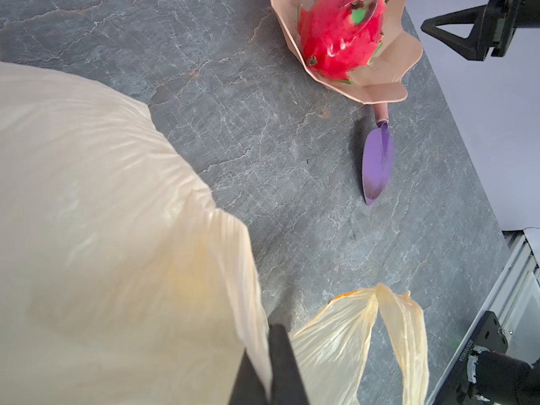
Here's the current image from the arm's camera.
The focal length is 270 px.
Between the spot at pixel [256, 182] and the spot at pixel [537, 185], the one closer to the camera is the spot at pixel [256, 182].
Between the spot at pixel [104, 8] and the spot at pixel [422, 138], the one closer to the camera is the spot at pixel [104, 8].
As the crow flies, the spot at pixel [256, 182] to the spot at pixel [434, 361] is 14.4 in.
The 3D distance between the spot at pixel [394, 380] and the spot at pixel [380, 212] comes to 8.2 in.
